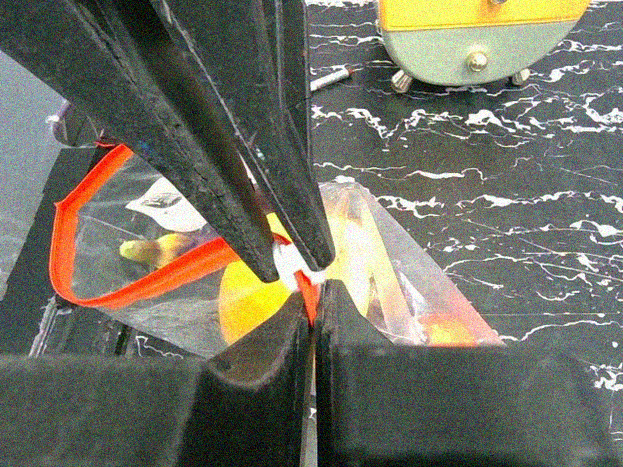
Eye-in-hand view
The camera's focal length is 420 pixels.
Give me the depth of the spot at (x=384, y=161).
Approximately 465 mm.

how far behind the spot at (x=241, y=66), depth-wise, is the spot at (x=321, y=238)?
Approximately 28 mm.

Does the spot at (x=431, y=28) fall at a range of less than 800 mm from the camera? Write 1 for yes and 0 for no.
1

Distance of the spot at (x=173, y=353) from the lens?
Approximately 361 mm.

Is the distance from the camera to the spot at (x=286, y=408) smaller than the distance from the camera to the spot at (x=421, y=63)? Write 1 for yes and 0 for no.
1

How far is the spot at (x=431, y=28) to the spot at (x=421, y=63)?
Approximately 44 mm.

